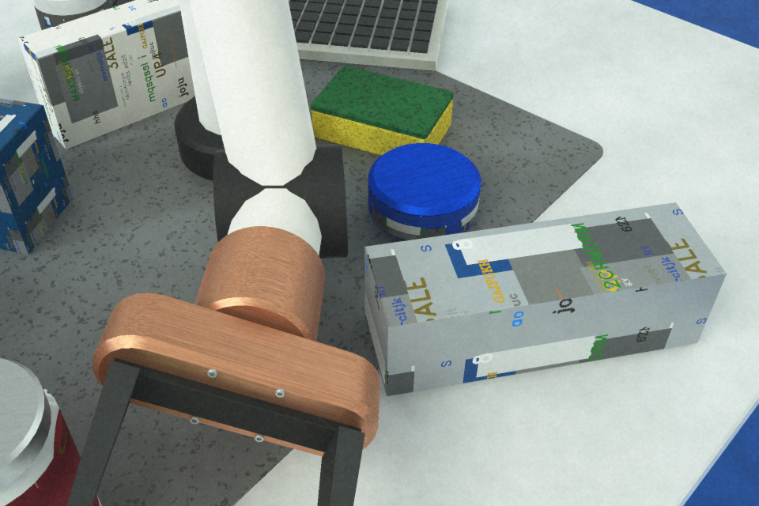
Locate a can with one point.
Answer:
[423,191]

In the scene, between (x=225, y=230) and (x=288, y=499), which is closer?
(x=288, y=499)

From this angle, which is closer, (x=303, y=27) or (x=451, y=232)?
(x=451, y=232)

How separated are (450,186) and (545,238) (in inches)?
4.32

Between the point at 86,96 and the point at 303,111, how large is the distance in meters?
0.259

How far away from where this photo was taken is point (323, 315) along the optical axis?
57.8cm

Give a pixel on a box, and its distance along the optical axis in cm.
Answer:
(537, 296), 50.0 cm

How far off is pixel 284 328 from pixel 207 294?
0.045m

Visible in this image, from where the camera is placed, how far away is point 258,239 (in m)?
0.470

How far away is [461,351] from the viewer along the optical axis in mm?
513

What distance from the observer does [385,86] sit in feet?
2.355

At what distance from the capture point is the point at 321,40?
0.805 m

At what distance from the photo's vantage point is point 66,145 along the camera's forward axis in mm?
705

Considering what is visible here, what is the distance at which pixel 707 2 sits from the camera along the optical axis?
7.649 ft

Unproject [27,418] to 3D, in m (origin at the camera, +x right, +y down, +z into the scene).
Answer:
(-0.150, 0.070, 0.359)

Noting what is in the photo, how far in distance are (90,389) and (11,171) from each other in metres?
0.165

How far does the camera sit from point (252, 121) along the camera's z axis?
506 mm

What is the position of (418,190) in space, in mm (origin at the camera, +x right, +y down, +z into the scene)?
(29, -46, 619)

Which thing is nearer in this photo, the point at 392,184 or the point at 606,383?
the point at 606,383
